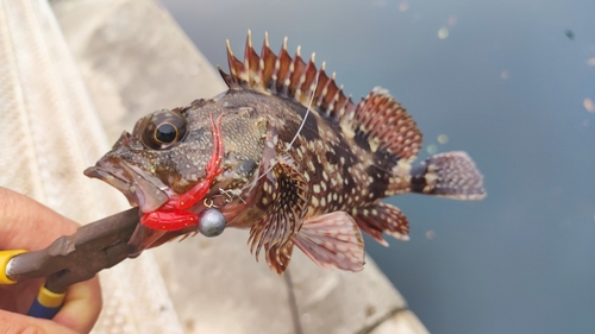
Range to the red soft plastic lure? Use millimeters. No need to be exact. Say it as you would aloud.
One hundred seventy millimetres
